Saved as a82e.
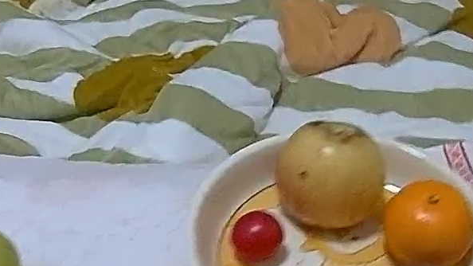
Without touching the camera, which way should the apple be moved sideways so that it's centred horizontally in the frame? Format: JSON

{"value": "left"}

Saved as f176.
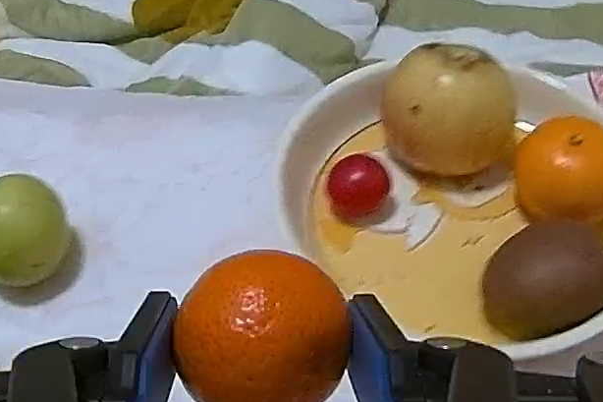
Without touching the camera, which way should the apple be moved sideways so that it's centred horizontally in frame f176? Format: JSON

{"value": "left"}

